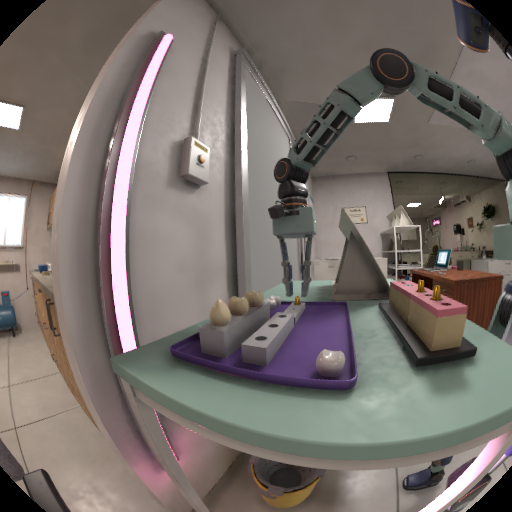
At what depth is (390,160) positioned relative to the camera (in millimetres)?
2270

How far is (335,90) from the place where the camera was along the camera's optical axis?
0.285m

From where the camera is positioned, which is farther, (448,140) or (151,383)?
(448,140)

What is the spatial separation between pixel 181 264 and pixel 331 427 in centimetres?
43.8

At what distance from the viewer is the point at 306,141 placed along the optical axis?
0.383 metres

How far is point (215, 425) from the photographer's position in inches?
5.02

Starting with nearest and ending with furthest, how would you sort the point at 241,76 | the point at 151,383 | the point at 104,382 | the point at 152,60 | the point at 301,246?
the point at 151,383 < the point at 104,382 < the point at 152,60 < the point at 241,76 < the point at 301,246

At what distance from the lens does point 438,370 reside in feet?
0.421

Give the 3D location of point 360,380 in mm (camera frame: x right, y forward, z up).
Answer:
(110, 162, -132)

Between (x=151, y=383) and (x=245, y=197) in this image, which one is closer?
(x=151, y=383)

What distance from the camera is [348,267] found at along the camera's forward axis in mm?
590

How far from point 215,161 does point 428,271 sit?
2.173 metres

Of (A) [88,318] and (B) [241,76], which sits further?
(B) [241,76]

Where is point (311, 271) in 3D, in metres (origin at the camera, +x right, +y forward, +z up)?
(0.720, 2.516, -0.201)

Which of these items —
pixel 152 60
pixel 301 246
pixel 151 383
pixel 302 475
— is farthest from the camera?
pixel 301 246

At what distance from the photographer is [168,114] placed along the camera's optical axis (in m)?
0.387

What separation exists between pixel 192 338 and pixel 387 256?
3.326 m

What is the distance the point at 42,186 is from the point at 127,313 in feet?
12.448

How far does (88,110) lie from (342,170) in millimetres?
3370

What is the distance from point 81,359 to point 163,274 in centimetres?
25.0

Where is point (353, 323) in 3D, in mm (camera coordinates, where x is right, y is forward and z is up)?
(187, 336, -129)

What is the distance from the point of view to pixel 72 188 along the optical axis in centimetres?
20.8

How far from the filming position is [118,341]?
263 millimetres
